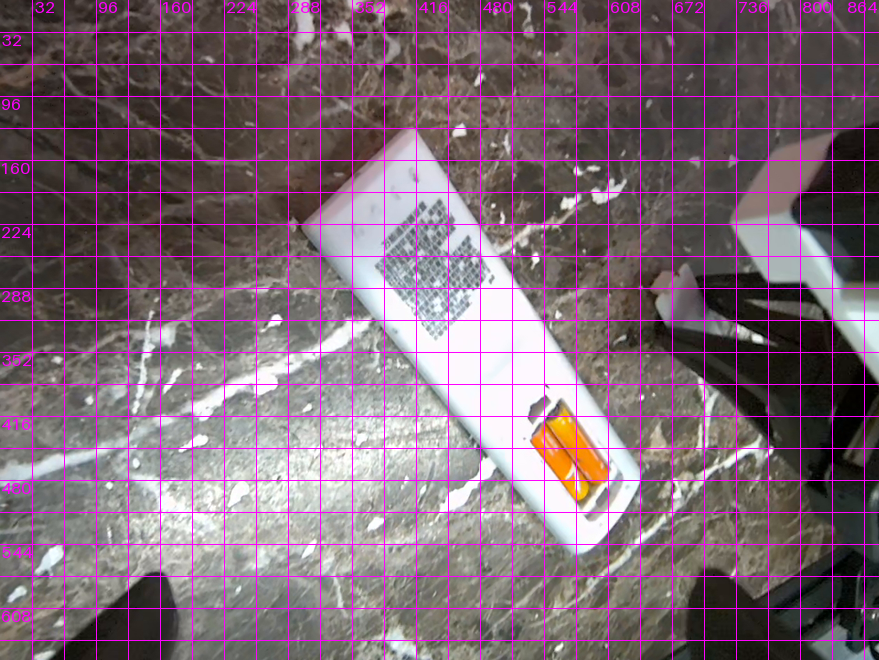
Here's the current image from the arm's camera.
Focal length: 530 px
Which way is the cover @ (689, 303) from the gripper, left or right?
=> Right.
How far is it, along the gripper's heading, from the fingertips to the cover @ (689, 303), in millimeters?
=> 165 millimetres.
